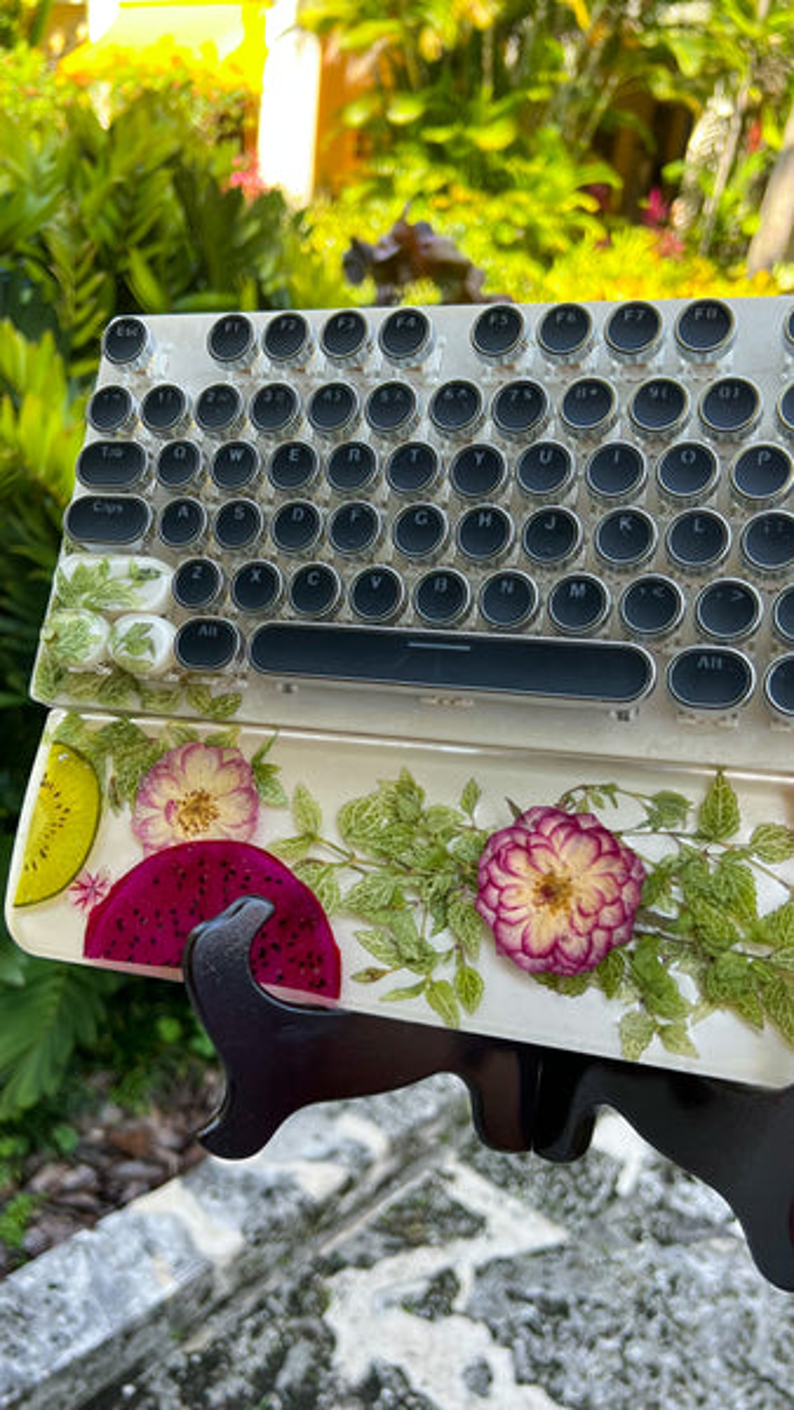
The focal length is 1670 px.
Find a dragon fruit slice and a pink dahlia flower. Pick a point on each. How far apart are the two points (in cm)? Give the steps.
Dragon fruit slice: at (205, 894), depth: about 52.4 cm
Pink dahlia flower: at (557, 891), depth: about 48.8 cm
Offset in the image plane: about 10.8 cm
Depth offset = 52.4 - 48.8 = 3.6 cm
Straight-line distance = sqrt(offset in the image plane^2 + depth offset^2) = sqrt(10.8^2 + 3.6^2) = 11.4 cm
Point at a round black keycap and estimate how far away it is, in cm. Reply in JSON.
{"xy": [106, 518], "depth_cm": 55.1}
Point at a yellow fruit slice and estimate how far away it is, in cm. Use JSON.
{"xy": [59, 826], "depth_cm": 54.7}
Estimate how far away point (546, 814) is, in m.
0.496
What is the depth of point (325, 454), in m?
0.530
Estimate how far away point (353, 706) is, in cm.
51.7
